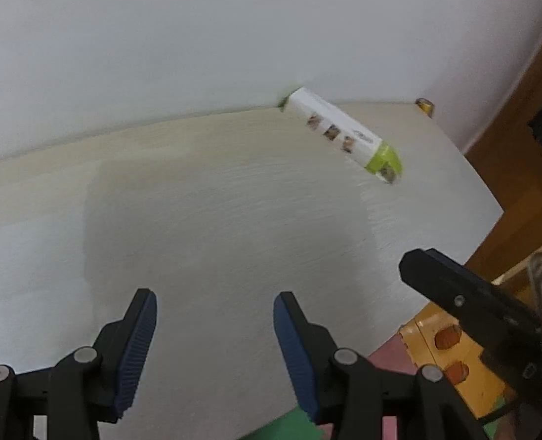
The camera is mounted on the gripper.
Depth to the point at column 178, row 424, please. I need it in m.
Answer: 0.197 m
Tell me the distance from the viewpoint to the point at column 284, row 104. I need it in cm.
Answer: 49.0 cm
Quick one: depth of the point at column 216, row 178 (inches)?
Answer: 13.9 in
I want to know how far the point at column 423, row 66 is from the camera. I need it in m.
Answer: 0.613 m
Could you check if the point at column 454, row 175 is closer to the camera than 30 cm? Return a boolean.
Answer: False
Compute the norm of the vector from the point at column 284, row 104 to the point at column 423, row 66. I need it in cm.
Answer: 42.5 cm
